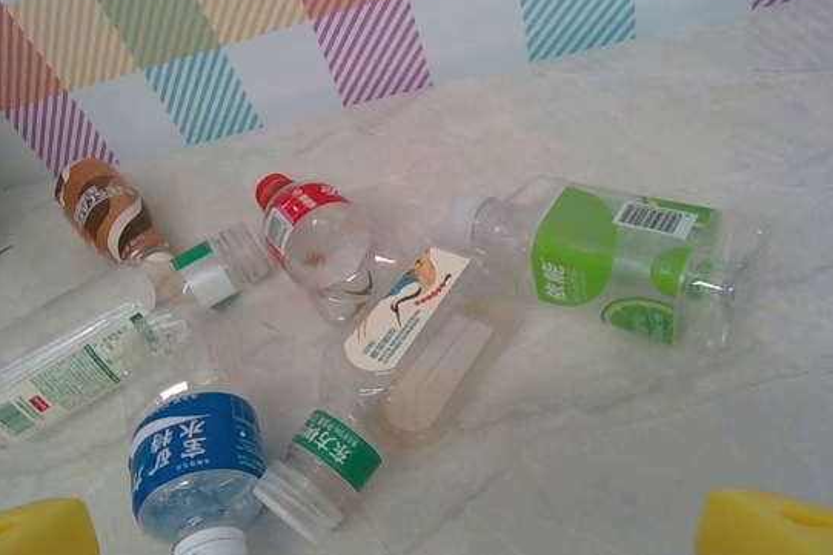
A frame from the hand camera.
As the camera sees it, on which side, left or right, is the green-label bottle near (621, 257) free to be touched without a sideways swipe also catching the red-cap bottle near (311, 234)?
Right.
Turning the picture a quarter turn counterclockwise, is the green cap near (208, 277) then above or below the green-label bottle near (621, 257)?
Below.
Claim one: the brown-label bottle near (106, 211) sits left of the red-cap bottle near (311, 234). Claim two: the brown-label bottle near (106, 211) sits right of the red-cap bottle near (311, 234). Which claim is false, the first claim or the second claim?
The second claim.
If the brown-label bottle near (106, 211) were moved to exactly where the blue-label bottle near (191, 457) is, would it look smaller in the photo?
No.
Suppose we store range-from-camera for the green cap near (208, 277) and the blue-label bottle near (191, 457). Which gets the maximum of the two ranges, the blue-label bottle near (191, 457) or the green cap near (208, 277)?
The green cap.
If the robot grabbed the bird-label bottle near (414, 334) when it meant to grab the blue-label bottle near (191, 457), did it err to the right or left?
Right.
